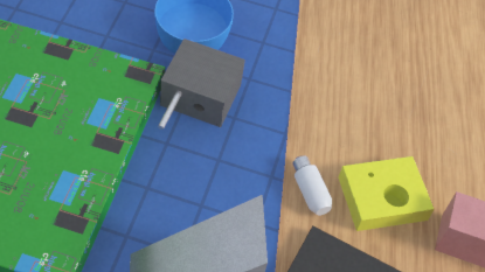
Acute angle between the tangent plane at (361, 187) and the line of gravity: 90°
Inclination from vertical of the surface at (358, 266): 90°
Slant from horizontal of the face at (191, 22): 0°
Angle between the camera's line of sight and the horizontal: 55°
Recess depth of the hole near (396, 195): 1.8 cm
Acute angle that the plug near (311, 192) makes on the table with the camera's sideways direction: 70°
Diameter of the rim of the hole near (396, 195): 2.2 cm
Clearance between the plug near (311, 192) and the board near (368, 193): 1.6 cm
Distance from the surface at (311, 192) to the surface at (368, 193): 4.9 cm
